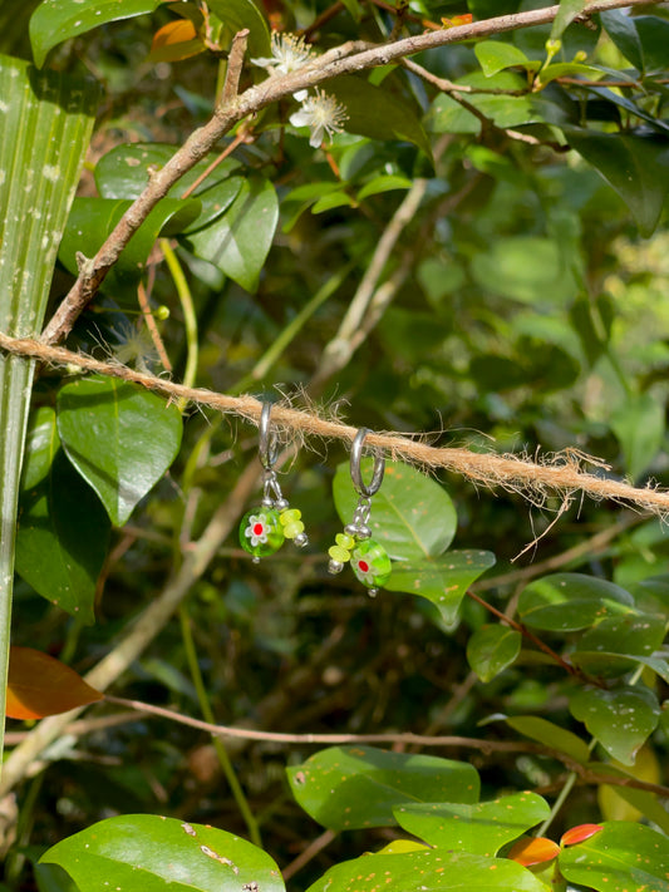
Operator: Is the sunlit leaf at pixel (375, 784) farther from the camera than the hoop earring at pixel (359, 528), or is it the other way around? Reply in plain English.
Robot: From the camera's viewpoint, the farther of the sunlit leaf at pixel (375, 784) and the hoop earring at pixel (359, 528) is the sunlit leaf.
Operator: 4 centimeters of clearance, enough for the red leaf at pixel (43, 685)? Return a boolean.
Robot: true
Operator: What is the Euclidean distance between the hoop earring at pixel (359, 528) and the red leaf at pixel (43, 685), in cm? Reply in plain English.
Robot: The red leaf at pixel (43, 685) lies at a distance from the hoop earring at pixel (359, 528) of about 10.1 centimeters.
Operator: Before I do anything, I need to know how wide the sunlit leaf at pixel (375, 784) is. I need it in cm. Reply in plain English.
Robot: The real-world width of the sunlit leaf at pixel (375, 784) is close to 2.1 centimeters.
Operator: Please, the length of the sunlit leaf at pixel (375, 784), in cm? Reply in plain English.
Robot: Judging from the image, the sunlit leaf at pixel (375, 784) is about 4.9 centimeters long.
